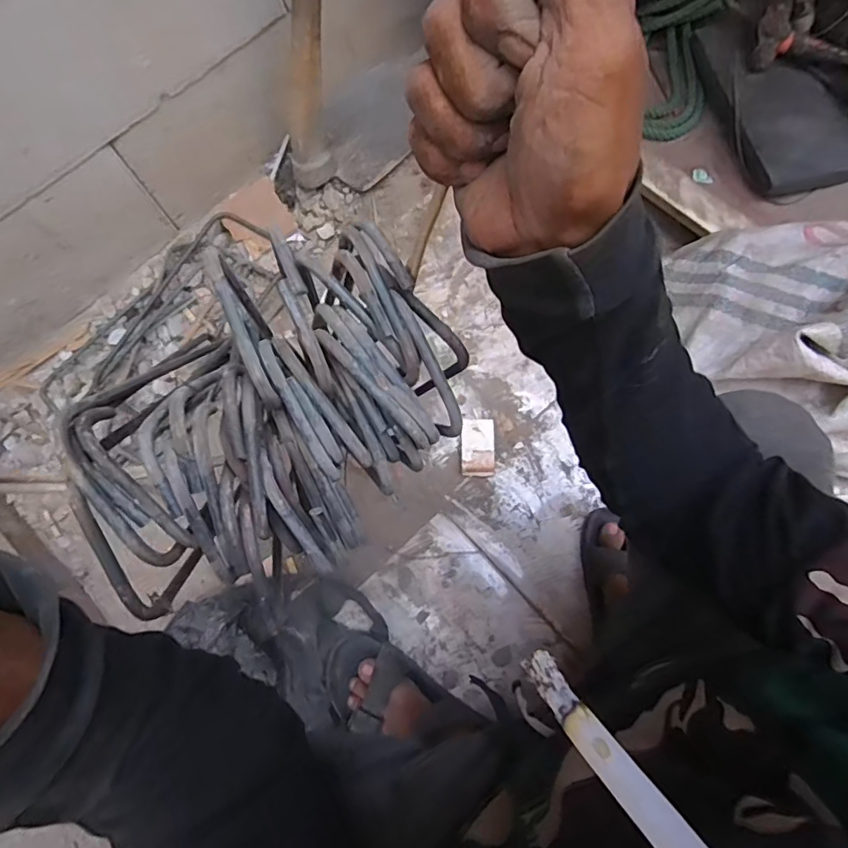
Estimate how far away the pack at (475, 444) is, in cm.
78.9
